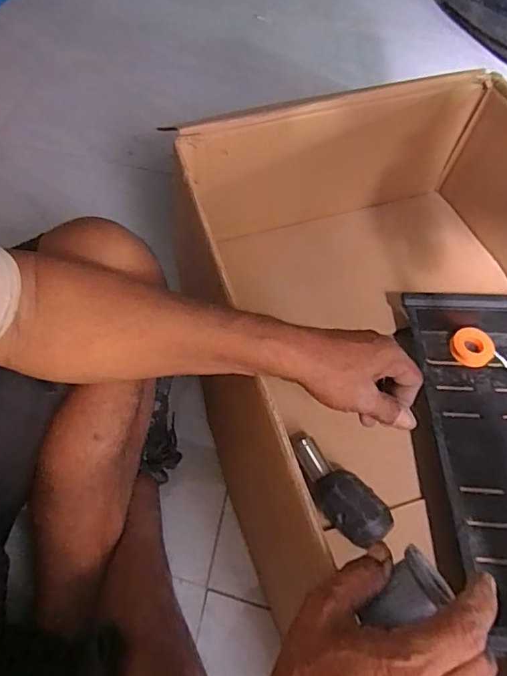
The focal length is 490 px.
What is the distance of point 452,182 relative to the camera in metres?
0.83

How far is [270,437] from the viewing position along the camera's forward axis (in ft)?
1.48

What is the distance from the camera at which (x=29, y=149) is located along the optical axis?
861mm

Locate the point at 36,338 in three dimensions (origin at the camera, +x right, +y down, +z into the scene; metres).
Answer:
(-0.176, -0.001, 0.379)

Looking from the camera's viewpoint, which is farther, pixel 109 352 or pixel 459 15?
pixel 459 15

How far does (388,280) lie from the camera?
0.77m

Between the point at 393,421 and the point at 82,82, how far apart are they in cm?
96.0

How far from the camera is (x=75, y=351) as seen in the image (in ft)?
1.28

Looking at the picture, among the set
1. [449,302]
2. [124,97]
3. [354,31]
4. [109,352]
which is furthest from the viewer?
[354,31]

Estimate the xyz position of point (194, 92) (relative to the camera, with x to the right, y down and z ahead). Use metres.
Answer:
(-0.126, -0.536, 0.979)

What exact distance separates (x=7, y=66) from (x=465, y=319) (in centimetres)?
106.7

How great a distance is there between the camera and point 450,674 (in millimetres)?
339

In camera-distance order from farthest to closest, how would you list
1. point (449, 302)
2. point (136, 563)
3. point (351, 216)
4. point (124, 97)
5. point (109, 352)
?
1. point (124, 97)
2. point (351, 216)
3. point (449, 302)
4. point (136, 563)
5. point (109, 352)

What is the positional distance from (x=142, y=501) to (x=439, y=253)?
0.58m

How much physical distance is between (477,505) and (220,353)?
0.41 metres

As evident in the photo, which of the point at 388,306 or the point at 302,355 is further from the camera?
the point at 388,306

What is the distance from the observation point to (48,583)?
1.621 ft

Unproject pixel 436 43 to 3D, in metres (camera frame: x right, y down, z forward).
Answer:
(0.405, -0.657, 1.045)

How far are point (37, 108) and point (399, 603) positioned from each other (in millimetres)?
1027

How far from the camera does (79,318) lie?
0.38 meters

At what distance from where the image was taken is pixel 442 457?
0.64 meters

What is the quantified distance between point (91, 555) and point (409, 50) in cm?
114.1

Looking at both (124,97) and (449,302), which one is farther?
(124,97)
